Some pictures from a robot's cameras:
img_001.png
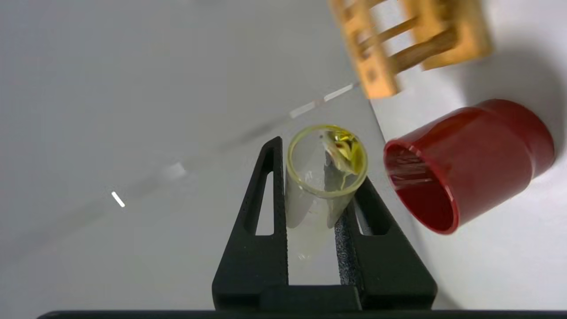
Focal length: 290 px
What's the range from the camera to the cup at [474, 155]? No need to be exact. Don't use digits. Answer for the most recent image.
Eight inches
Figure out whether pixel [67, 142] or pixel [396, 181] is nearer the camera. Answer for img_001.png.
Pixel [396, 181]
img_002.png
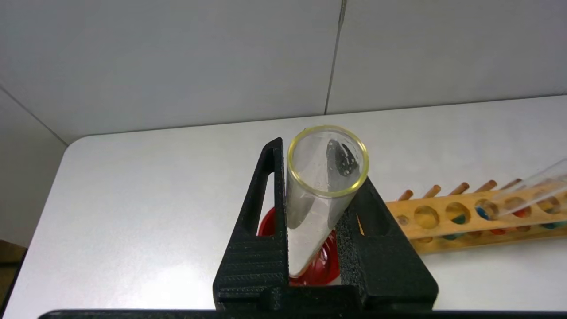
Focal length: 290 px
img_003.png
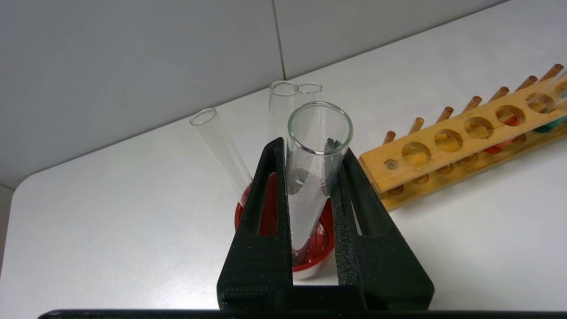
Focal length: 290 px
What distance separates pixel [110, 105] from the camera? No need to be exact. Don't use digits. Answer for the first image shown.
Fifteen inches
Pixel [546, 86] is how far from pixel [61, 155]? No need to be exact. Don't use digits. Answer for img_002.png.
Thirty-one inches
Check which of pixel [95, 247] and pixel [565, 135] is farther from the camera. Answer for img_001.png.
Pixel [95, 247]
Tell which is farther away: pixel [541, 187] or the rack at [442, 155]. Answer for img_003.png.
Pixel [541, 187]
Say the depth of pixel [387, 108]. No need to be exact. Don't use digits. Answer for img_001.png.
Sixteen inches
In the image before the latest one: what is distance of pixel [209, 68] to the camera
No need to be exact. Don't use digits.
Fourteen inches
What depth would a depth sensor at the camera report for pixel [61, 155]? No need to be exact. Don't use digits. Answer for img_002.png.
Nineteen inches
